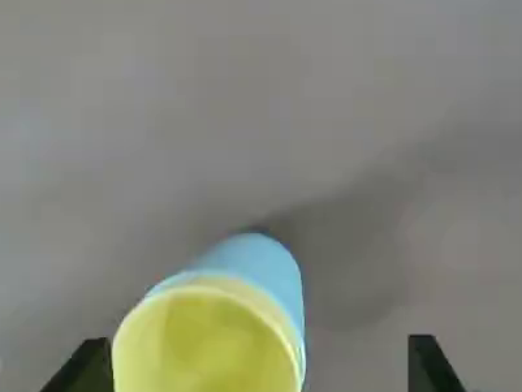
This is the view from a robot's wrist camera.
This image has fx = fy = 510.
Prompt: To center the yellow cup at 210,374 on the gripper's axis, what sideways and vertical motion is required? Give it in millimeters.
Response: left 26 mm; down 41 mm

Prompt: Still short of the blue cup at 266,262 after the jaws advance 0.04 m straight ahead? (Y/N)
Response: Y

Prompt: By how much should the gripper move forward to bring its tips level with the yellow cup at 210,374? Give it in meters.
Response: approximately 0.053 m

